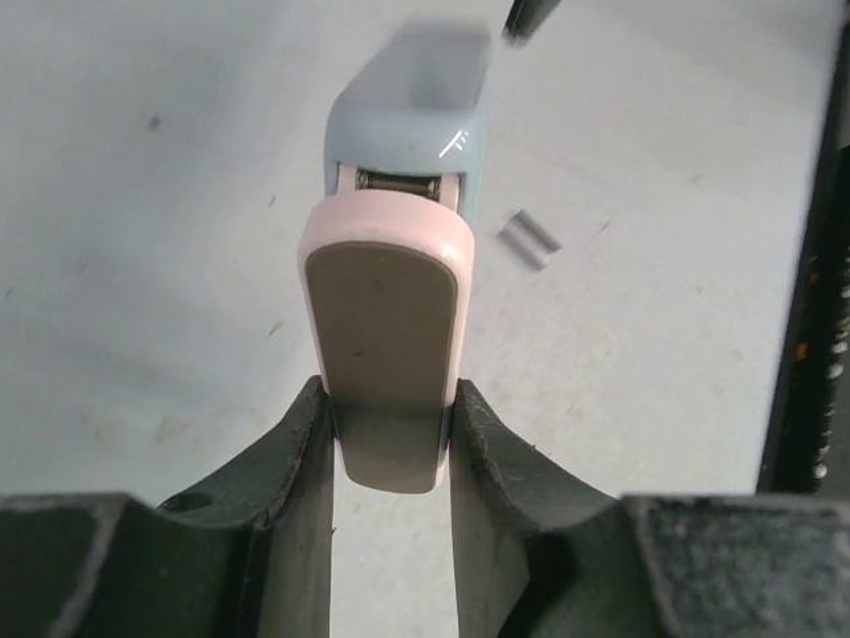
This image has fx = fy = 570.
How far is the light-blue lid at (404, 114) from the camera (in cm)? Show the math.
Physical size: about 2.5 cm
Endpoints: (330, 108), (480, 122)
Size in the image = sqrt((480 - 330)^2 + (122 - 108)^2) = 151 px
Distance from the camera = focal length * physical size / size in the image = 570 * 2.5 / 151 = 9.4 cm
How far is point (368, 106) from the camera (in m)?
0.095
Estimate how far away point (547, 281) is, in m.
0.265
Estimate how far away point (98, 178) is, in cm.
22.2
